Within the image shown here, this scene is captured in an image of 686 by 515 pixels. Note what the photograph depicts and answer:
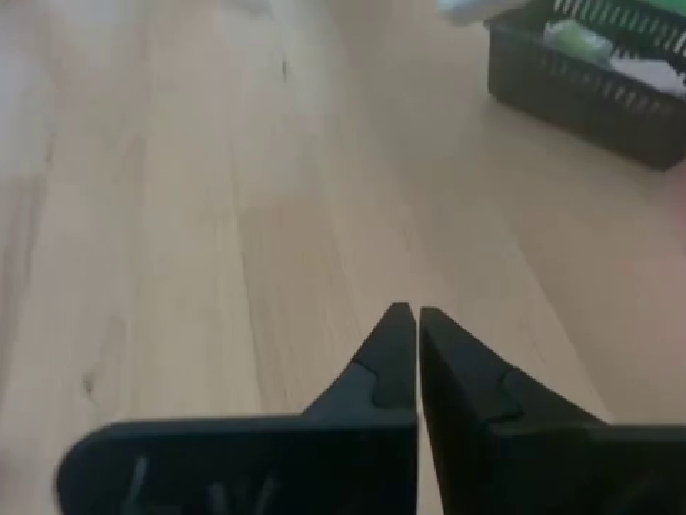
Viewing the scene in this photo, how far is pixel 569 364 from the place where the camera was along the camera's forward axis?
20.5cm

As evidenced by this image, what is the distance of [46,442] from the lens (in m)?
0.183

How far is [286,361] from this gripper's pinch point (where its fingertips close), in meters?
0.110

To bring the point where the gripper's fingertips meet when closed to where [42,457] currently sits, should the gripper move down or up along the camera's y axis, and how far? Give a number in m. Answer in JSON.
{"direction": "down", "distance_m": 0.056}

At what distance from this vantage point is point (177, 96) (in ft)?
1.048

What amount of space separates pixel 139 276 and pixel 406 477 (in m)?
0.220

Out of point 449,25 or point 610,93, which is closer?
point 610,93

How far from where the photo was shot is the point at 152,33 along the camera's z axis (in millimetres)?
368

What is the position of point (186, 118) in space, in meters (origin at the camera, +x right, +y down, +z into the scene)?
(-0.100, -0.090, 0.306)

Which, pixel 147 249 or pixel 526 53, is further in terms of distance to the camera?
pixel 526 53

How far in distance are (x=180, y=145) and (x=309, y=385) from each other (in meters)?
0.175

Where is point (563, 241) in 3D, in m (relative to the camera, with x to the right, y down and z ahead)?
(0.125, -0.009, 0.251)

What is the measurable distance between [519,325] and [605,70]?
160mm

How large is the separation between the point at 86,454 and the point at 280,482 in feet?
0.047

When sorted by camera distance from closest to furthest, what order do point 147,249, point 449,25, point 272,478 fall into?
point 272,478
point 147,249
point 449,25

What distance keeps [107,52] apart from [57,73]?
0.126 ft

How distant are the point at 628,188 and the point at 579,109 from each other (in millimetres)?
60

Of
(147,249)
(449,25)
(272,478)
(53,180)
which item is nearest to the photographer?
(272,478)

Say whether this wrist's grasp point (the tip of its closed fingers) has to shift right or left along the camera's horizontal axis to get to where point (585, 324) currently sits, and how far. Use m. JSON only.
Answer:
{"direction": "right", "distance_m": 0.100}

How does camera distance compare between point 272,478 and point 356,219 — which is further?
point 356,219

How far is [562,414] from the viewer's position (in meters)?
0.059

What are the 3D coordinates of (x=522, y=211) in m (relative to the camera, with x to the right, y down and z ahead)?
(0.106, -0.027, 0.264)

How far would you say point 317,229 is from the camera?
9.89 inches

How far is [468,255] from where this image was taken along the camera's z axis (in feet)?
0.796

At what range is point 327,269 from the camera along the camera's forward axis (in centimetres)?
23.5

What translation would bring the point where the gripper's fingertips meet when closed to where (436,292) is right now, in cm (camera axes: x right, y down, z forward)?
(2.7, -0.1, 12.0)

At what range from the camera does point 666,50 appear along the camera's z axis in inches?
12.04
